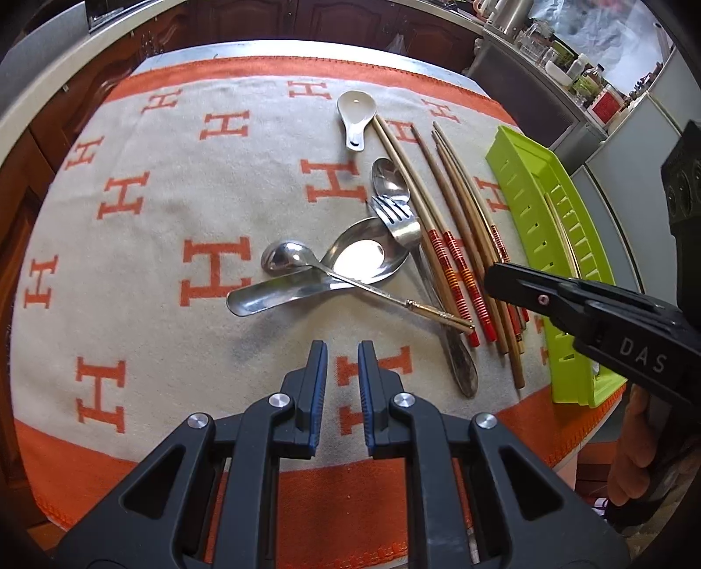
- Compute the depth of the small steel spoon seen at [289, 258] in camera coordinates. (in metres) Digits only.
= 0.157
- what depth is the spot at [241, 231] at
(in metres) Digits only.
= 0.165
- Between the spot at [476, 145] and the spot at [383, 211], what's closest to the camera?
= spot at [383, 211]
